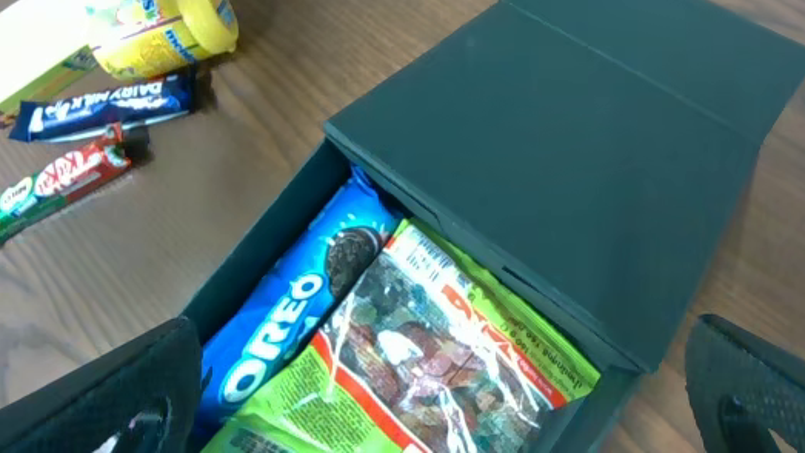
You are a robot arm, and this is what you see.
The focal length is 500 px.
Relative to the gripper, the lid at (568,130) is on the right.
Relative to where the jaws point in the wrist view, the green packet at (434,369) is 144 mm down.
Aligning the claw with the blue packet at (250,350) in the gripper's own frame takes 105 mm to the left and 135 mm down.
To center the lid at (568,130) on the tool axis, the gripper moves 77 mm to the right and 28 mm down.
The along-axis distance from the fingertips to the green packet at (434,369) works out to 136 mm.
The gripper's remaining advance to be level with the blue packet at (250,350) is 140 mm.
